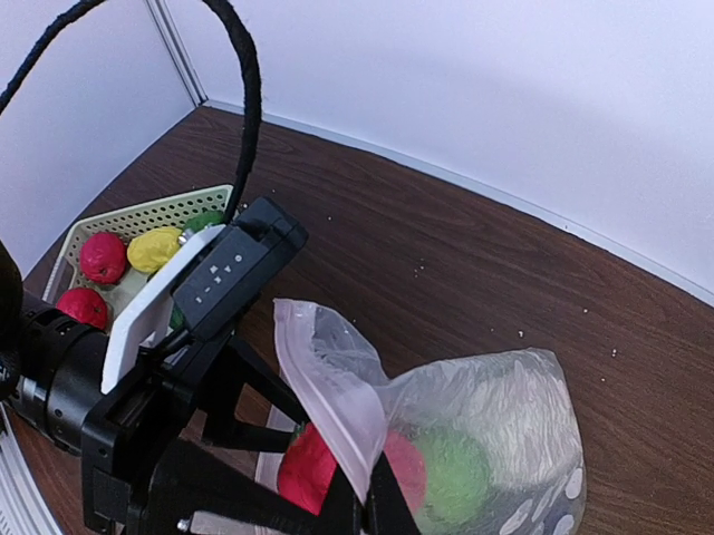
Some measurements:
Query: Range to point (151, 311)? In cm, please.
Result: 12.2 centimeters
Query: From the camera, how far is point (426, 69)? In cm, please.
Result: 42.3 centimeters
Query: How far off is point (457, 48) from whoever took this picture? In cm, please.
Result: 37.6 centimeters
Query: What's the distance between point (457, 48) and point (474, 265)? In cm, please.
Result: 25.6 centimeters
